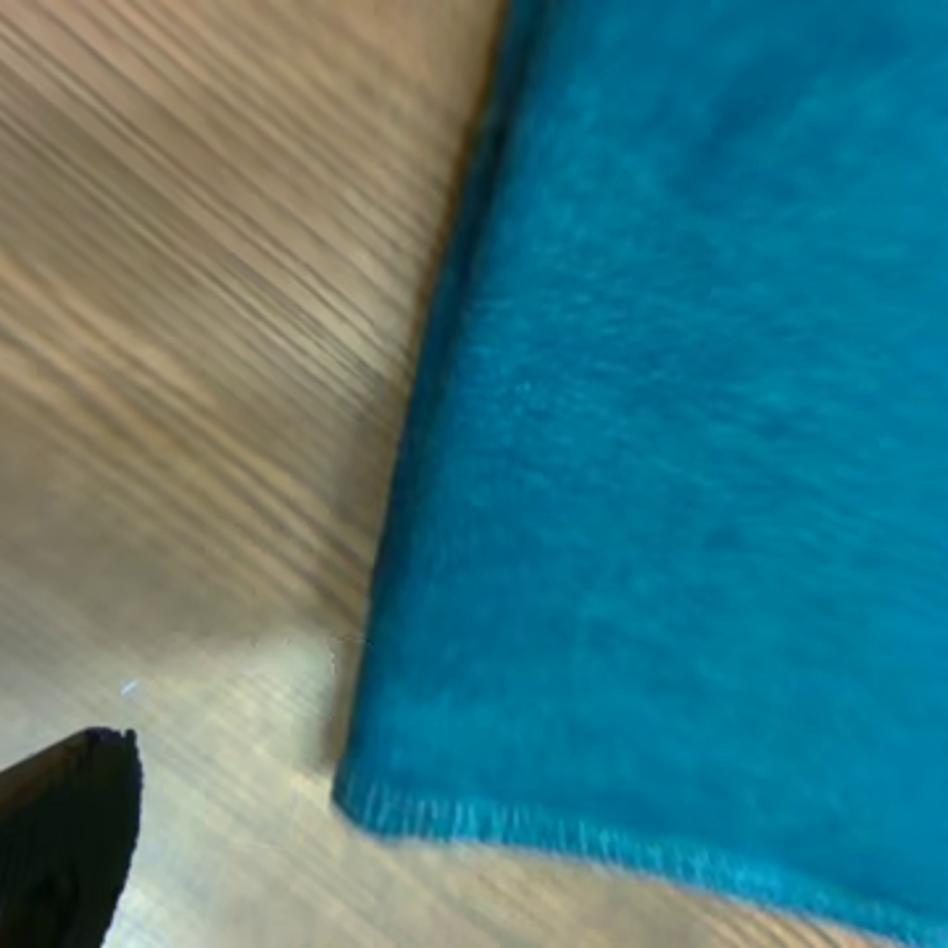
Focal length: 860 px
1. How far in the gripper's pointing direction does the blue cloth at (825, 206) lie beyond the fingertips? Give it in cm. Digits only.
17.1
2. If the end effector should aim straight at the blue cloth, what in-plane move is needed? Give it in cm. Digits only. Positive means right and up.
7.7, 3.6
